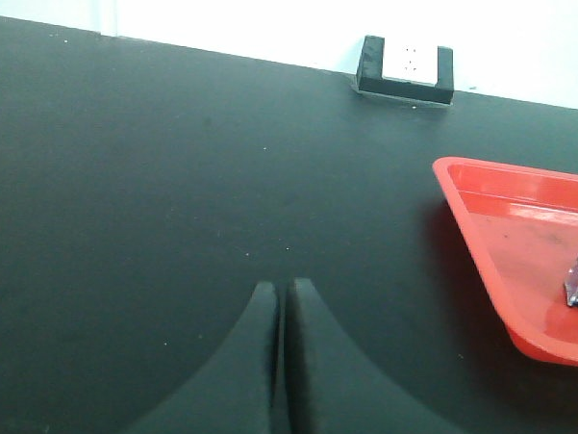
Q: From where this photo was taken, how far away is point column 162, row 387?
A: 26.5 centimeters
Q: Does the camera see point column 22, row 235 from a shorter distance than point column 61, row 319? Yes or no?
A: no
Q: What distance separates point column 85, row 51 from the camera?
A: 71.6 centimeters
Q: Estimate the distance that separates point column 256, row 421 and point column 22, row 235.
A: 34.7 centimeters
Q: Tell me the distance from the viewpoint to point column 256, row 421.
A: 6.3 centimeters
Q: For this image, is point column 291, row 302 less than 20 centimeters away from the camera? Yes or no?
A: yes
